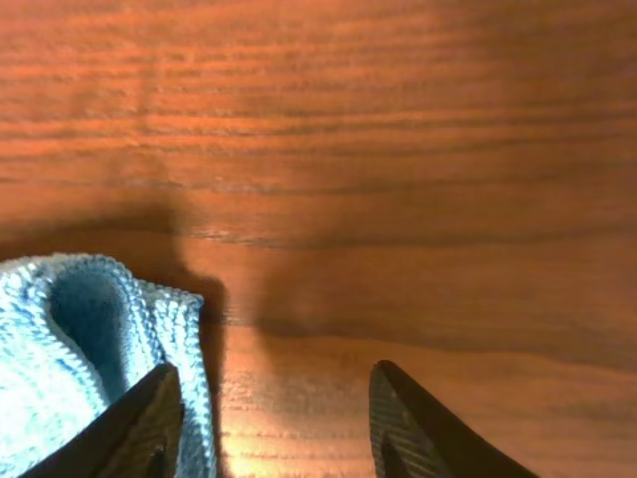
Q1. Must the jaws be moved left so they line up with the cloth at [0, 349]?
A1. yep

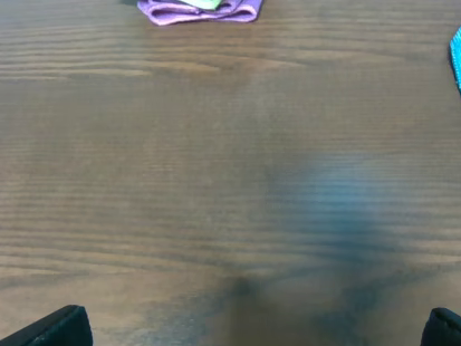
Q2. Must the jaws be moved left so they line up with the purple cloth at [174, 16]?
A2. yep

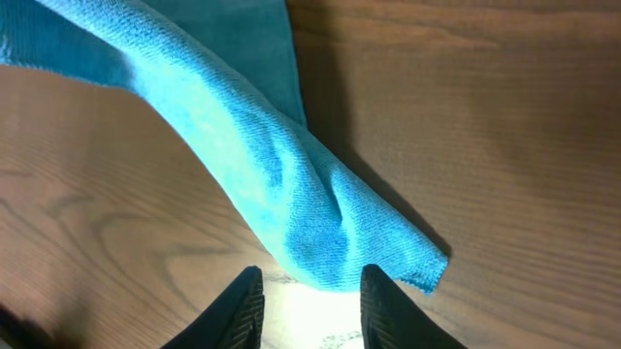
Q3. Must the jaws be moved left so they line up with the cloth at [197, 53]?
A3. yep

